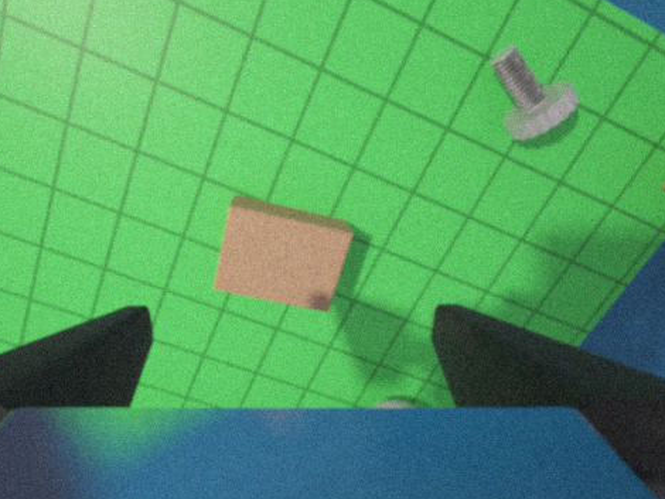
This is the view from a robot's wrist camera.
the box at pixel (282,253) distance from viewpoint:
0.197 m
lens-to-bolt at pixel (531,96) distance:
0.193 m
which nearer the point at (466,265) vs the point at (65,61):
The point at (65,61)
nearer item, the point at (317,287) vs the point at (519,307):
The point at (317,287)
